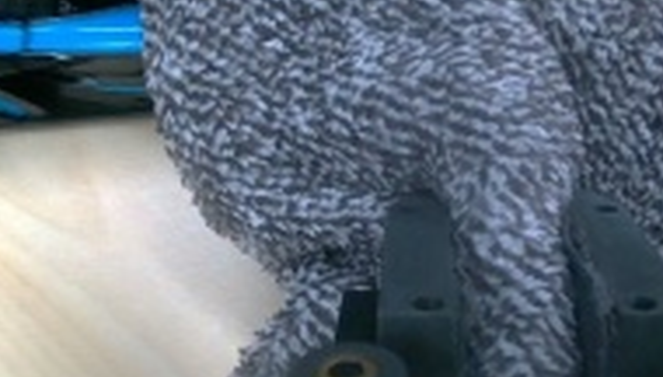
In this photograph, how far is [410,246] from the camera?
0.09 metres

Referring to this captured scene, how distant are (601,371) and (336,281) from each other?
0.04 meters

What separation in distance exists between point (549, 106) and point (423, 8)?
0.03 meters

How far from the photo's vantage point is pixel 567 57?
0.363ft

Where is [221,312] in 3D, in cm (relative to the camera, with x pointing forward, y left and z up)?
(14.5, 2.0, -2.3)

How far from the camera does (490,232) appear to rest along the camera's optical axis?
3.35 inches

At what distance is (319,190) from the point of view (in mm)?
105

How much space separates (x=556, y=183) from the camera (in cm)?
8.9

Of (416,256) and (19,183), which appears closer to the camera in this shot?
(416,256)

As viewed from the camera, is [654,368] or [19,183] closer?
[654,368]

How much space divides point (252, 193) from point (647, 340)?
5.6 cm

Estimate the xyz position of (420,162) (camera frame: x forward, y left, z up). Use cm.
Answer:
(9.7, -1.2, 0.3)

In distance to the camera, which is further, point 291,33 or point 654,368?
point 291,33

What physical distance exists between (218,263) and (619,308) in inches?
3.63

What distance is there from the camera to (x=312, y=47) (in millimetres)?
108

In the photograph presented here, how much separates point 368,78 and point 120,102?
2.92 inches

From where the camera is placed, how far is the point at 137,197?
157mm

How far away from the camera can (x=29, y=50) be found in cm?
14.6

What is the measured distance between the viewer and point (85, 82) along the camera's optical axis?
153 millimetres

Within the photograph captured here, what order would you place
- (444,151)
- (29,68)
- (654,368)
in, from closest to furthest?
(654,368)
(444,151)
(29,68)

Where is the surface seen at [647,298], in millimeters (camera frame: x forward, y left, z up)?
(73, -32, -11)

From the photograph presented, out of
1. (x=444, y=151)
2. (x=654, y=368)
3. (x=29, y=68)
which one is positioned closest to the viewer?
(x=654, y=368)
